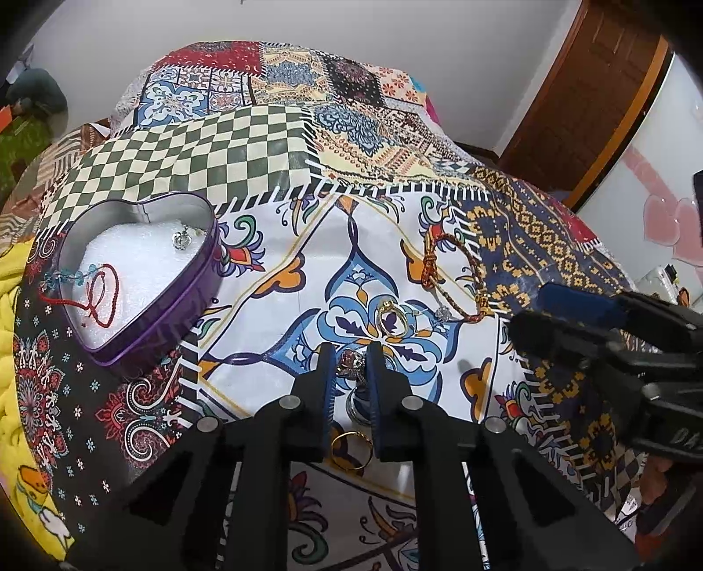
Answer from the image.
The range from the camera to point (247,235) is 16 cm.
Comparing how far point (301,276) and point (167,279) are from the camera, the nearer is point (167,279).
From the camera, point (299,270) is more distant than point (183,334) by 4 cm.
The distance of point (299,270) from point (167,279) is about 7 cm.
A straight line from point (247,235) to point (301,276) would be 5 cm long.
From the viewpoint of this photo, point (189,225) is 13 cm away.
